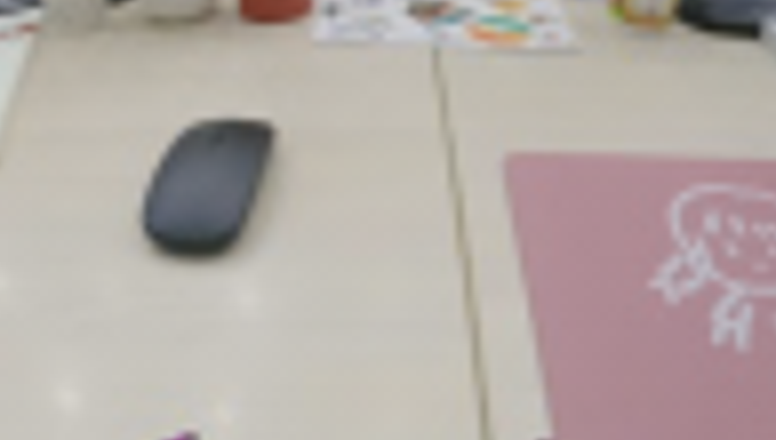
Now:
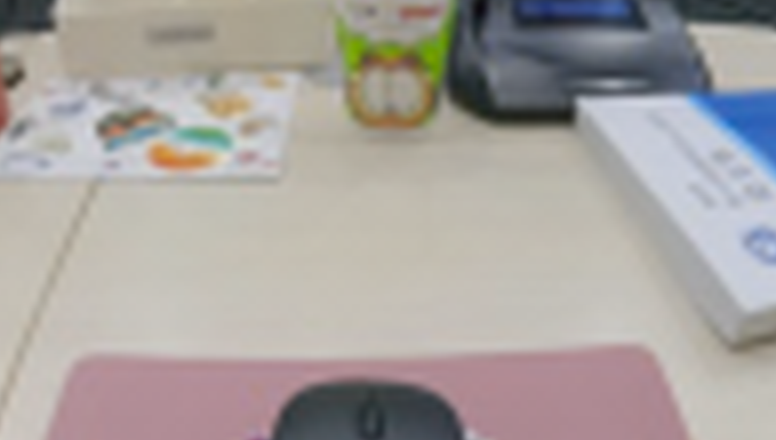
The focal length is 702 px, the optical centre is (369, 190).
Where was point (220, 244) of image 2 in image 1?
[564, 90]
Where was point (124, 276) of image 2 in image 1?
[503, 106]
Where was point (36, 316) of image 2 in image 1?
[445, 131]
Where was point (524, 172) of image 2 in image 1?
[741, 63]
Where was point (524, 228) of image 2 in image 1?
[757, 95]
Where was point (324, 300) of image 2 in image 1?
[656, 125]
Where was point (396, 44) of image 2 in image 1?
out of view
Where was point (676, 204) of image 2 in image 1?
out of view
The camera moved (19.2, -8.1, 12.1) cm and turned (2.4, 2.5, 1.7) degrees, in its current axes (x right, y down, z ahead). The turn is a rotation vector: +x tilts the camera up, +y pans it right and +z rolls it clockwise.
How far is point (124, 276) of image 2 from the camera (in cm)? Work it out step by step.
In image 1: (503, 106)
Lens distortion: too large to triangulate
Depth ≈ 34.0 cm
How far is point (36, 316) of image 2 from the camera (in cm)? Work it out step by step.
In image 1: (445, 131)
Lens distortion: too large to triangulate
Depth ≈ 31.5 cm
